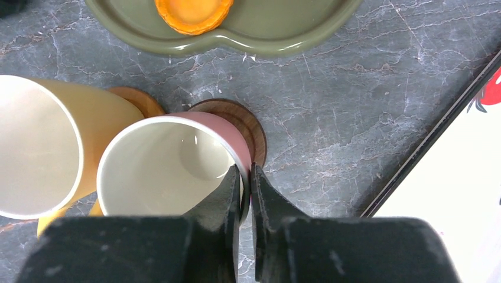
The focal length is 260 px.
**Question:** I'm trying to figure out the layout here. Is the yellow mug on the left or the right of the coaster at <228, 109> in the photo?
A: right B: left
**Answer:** B

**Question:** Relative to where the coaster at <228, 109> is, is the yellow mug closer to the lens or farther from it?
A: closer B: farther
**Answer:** A

